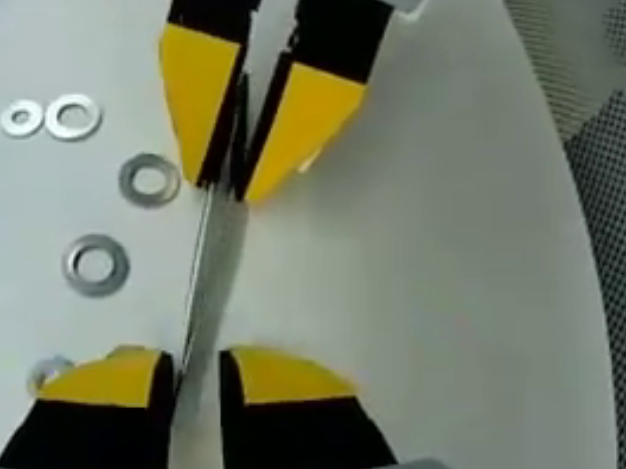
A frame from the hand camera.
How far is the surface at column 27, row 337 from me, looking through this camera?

Roughly 0.118 meters.

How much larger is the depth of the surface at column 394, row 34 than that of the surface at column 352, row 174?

It's 0.041 meters farther away.

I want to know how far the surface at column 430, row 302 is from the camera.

It's roughly 0.156 meters from the lens.

